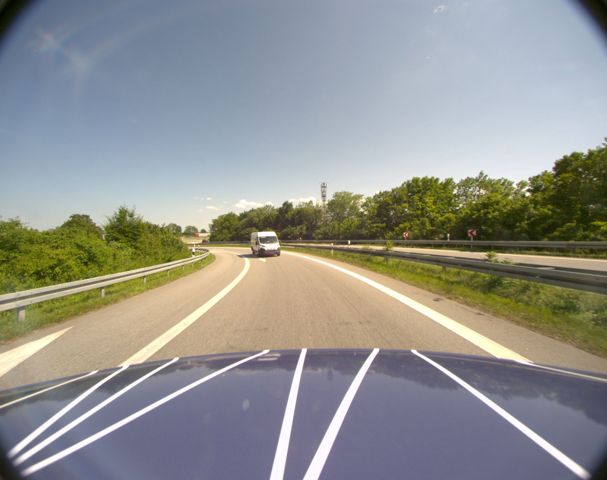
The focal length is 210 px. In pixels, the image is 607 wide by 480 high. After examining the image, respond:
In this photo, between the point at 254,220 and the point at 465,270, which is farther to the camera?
the point at 254,220

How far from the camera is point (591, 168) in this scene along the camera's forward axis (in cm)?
1437

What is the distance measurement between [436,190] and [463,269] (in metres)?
30.3

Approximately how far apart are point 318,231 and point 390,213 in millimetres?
14241

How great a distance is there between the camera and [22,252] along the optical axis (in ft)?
26.6

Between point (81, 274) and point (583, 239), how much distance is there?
27.0 m

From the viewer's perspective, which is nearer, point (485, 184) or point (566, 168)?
point (566, 168)

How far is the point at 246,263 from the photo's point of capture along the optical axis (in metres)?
16.5

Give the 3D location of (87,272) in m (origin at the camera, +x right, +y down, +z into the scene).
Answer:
(-10.25, 1.44, 10.07)

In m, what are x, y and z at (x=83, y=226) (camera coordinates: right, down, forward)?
(-77.17, -5.37, 74.39)

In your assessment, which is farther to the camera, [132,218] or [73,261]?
[132,218]

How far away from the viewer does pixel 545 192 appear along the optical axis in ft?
57.8

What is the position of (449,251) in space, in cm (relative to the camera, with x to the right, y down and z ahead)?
(1170, 75, 1720)

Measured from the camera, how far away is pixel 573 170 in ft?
48.8

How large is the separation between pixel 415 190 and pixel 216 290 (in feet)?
108

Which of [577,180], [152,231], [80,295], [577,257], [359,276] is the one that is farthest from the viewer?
[152,231]

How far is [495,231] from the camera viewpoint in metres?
16.2

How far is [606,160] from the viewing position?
13645 millimetres

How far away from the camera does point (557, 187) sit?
15.5 metres

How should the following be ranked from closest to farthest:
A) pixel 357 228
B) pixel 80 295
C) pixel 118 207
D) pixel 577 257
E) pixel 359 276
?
pixel 80 295 < pixel 359 276 < pixel 577 257 < pixel 118 207 < pixel 357 228

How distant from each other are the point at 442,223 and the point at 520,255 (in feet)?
31.8

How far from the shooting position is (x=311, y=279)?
877 centimetres

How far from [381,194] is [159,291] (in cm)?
3398
